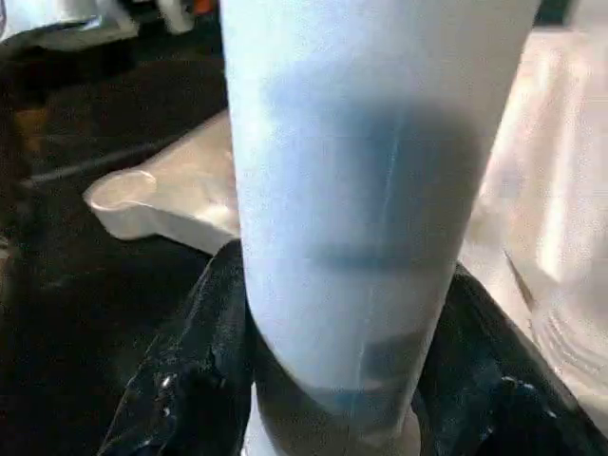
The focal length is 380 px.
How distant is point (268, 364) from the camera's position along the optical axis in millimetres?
71

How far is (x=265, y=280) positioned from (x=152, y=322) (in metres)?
0.23

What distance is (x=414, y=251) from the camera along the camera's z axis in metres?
0.05

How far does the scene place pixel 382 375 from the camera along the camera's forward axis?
67 millimetres

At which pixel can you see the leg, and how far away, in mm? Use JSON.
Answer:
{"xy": [370, 191], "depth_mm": 48}

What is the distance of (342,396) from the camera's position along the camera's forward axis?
0.224 ft

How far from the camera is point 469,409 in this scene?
0.203ft

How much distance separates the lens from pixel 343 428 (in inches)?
2.93

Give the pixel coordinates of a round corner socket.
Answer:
(123,191)

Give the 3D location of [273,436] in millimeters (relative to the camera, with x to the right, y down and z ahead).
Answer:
(-7, 46, 83)

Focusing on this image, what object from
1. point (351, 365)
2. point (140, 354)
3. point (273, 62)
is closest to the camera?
point (273, 62)

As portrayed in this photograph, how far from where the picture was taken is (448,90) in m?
0.04

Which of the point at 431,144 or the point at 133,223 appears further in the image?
the point at 133,223

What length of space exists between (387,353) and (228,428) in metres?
0.03

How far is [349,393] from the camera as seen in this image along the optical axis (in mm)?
68

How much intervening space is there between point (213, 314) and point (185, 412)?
0.02 metres

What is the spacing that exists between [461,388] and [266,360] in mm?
35

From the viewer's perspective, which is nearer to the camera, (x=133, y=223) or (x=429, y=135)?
(x=429, y=135)

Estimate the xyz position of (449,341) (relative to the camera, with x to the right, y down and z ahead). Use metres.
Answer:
(0.026, 0.020, 0.067)
